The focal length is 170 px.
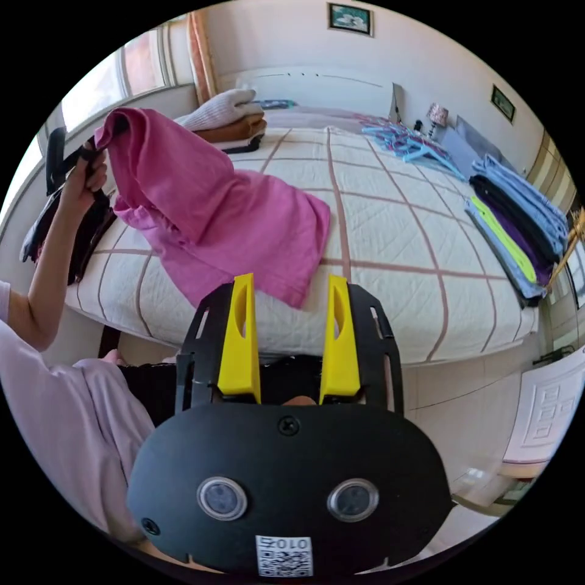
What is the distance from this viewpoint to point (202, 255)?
0.231 m

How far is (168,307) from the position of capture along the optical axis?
0.228 metres

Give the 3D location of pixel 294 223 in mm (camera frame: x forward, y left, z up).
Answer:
(243, -6, 114)

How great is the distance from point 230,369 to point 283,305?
0.492ft

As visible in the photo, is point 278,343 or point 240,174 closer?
point 278,343

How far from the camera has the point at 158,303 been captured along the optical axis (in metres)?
0.229

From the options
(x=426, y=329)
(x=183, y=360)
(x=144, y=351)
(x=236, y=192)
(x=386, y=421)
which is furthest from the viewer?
(x=144, y=351)

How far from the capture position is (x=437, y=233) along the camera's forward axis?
0.851 ft

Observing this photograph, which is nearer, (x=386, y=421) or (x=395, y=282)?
(x=386, y=421)

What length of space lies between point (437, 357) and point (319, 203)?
0.356m

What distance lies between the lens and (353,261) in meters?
0.229

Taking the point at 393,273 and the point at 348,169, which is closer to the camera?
the point at 393,273

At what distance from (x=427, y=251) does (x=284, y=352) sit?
0.973ft

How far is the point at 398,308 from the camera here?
211 millimetres

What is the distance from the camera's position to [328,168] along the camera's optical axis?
1.142 feet

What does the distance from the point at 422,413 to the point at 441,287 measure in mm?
808

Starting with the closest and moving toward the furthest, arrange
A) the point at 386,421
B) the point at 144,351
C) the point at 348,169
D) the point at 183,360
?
the point at 386,421 < the point at 183,360 < the point at 348,169 < the point at 144,351

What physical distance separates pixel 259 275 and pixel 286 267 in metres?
0.036

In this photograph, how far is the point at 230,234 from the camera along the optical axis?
9.53 inches

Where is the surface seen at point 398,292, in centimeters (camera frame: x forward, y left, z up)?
(21.6, -15.5, 1.1)

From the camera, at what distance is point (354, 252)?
9.25 inches

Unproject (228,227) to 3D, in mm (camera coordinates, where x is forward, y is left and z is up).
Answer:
(248, 99, 114)

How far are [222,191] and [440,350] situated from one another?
0.488 metres
